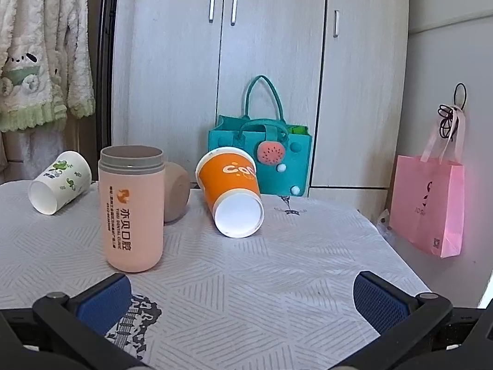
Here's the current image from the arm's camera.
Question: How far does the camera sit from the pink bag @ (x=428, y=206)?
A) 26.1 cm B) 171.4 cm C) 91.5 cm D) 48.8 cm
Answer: C)

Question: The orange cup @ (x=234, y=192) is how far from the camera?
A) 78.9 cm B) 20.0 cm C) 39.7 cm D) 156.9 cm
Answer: C)

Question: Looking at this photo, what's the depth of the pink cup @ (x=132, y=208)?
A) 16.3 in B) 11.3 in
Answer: B)

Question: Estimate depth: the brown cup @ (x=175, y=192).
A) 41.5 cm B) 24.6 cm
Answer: A)

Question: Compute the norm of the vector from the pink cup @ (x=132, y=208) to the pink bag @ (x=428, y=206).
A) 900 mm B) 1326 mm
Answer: A)

